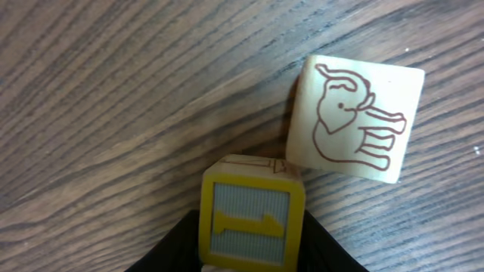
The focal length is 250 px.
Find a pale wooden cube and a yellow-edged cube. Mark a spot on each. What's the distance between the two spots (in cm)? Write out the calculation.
Pale wooden cube: at (355, 106), depth ≈ 6.3 cm
Yellow-edged cube: at (252, 188), depth ≈ 7.3 cm
Gap in the image plane ≈ 3.5 cm
Depth gap = 7.3 - 6.3 = 1.0 cm
Straight-line distance = √(gap in the image plane² + depth gap²) = √(3.5² + 1.0²) = 3.6 cm
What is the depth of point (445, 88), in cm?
8.6
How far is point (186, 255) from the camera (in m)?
0.067
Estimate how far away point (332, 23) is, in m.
0.090
